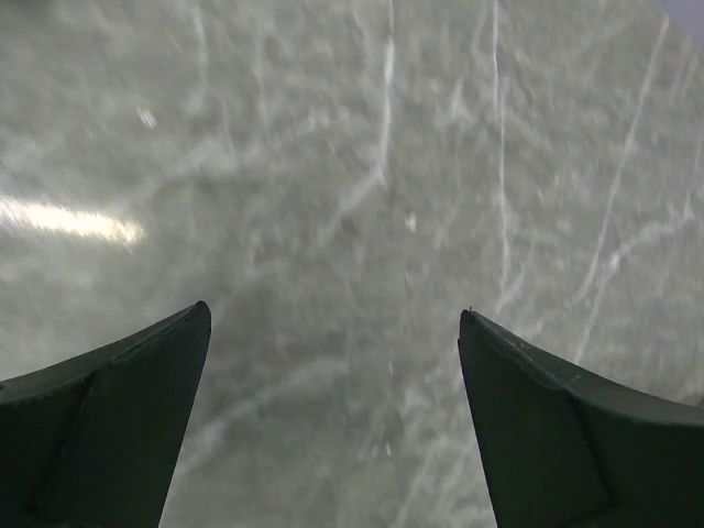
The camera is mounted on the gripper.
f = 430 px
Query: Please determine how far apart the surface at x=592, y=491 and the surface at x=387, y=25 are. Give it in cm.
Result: They're about 30.9 centimeters apart.
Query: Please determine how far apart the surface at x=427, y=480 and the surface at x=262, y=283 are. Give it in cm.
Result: They're about 18.8 centimeters apart.
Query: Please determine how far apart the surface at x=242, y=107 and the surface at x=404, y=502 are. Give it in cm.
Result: They're about 28.4 centimeters apart.
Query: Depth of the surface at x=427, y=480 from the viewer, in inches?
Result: About 12.2 inches.
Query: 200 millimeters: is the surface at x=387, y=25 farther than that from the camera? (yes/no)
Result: Yes
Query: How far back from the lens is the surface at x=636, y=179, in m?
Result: Estimated at 0.424 meters.
